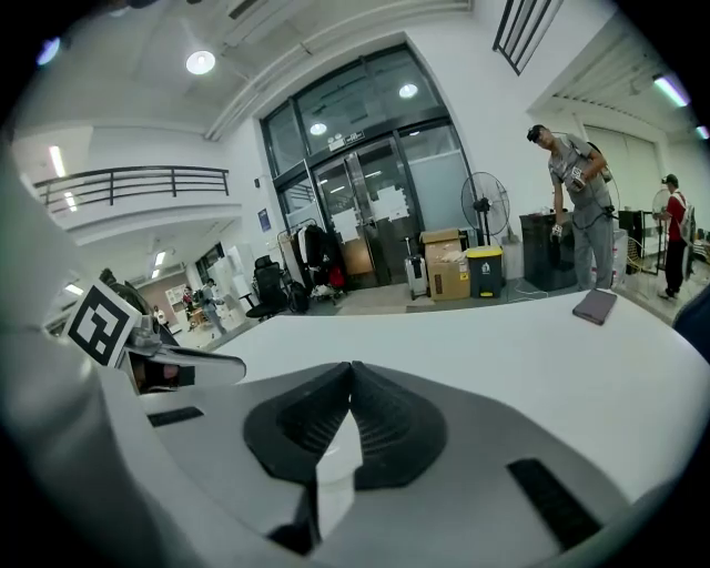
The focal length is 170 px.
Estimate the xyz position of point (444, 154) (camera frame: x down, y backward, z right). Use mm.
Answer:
(-1934, -2013, 1375)

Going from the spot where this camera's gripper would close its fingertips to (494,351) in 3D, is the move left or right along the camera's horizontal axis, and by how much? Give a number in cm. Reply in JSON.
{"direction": "right", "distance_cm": 24.2}

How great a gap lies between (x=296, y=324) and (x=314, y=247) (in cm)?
228.5

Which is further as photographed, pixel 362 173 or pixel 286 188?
pixel 286 188

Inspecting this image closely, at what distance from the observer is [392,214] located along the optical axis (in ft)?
8.51

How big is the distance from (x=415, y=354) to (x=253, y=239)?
4162 millimetres

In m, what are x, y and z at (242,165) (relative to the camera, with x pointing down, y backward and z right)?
(-2.658, -2.972, -2.568)

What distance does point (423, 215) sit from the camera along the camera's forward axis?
2.44 m

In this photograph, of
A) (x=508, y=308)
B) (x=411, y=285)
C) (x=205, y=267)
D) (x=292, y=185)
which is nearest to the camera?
(x=508, y=308)

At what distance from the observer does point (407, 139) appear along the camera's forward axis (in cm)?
212.1

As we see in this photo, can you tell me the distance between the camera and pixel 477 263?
5.129 feet

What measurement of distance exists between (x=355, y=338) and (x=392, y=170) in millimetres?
2809

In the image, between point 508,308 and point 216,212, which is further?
point 216,212

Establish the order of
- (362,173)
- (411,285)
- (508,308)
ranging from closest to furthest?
(508,308) → (411,285) → (362,173)

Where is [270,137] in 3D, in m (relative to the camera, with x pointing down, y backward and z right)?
(-3.320, -2.894, -1.929)

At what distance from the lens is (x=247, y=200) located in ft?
10.53

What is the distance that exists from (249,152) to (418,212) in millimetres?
3817

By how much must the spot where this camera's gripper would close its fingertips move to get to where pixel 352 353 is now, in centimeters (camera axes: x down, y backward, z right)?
(10.2, -23.7, 0.3)

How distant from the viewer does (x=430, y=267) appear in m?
1.88

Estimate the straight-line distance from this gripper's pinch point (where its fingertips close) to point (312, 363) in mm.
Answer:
283

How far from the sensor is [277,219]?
10.408 ft

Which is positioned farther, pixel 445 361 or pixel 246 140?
pixel 246 140

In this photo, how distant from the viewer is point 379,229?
274.3 cm

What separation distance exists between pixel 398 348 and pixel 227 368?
28.8 cm

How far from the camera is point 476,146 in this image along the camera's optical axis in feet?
5.15

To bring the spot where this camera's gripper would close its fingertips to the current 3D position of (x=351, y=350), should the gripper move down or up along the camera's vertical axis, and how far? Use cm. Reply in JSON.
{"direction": "down", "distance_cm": 10.0}

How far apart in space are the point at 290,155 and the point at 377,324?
3.95 m
